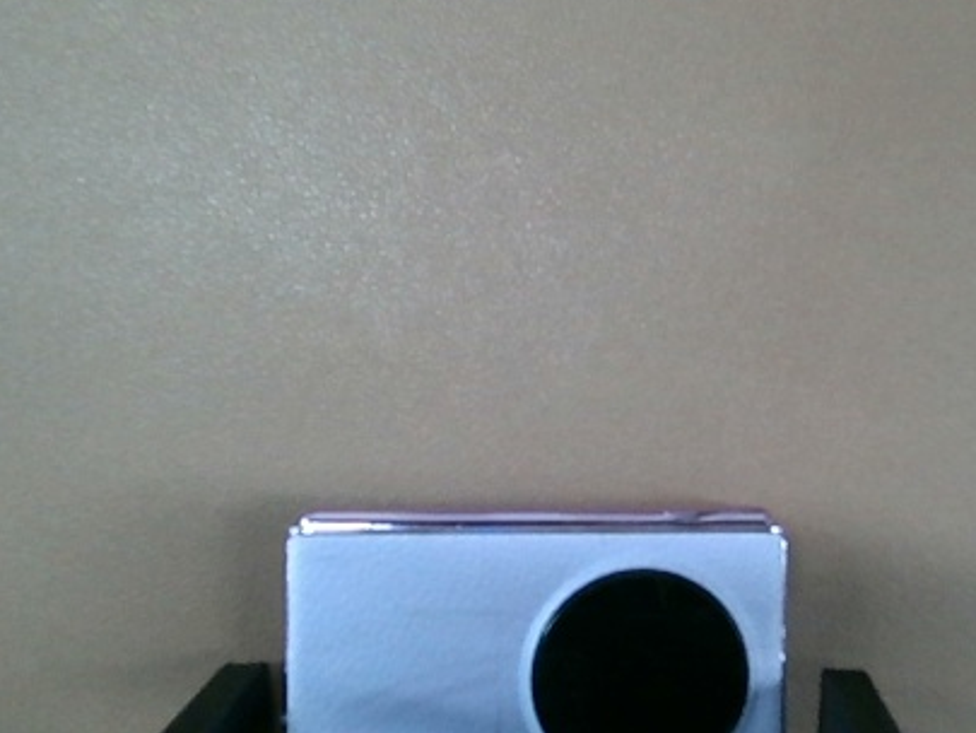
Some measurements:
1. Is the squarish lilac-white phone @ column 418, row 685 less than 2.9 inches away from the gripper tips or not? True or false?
True
